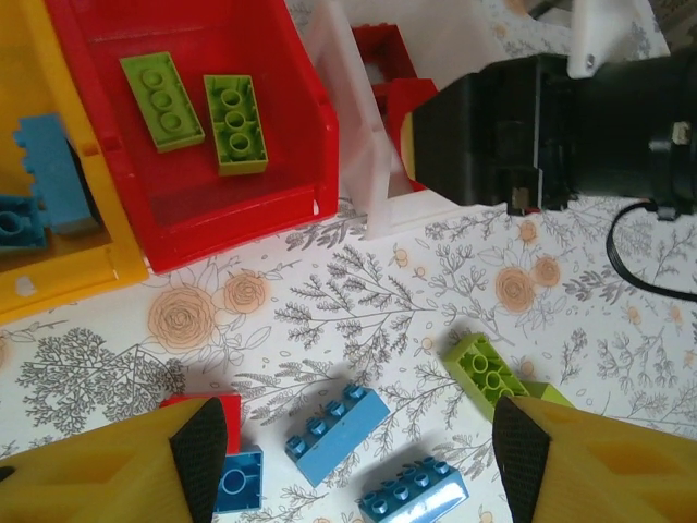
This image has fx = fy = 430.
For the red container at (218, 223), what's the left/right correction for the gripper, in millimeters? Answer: 79 to the left
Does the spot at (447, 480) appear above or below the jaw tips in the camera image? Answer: below
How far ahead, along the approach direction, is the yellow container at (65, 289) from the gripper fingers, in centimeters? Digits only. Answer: 12.1
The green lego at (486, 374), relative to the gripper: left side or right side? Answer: right
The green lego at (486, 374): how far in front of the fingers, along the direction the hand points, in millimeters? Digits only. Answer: 168
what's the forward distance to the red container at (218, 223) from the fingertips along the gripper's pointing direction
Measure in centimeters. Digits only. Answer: 15.9
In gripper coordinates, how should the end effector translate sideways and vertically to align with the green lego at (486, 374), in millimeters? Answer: 93 to the right; 132 down
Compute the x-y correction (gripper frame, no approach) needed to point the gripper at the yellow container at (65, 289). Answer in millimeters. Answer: 151 to the left; 36 down
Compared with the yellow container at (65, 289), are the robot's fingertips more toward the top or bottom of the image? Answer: bottom
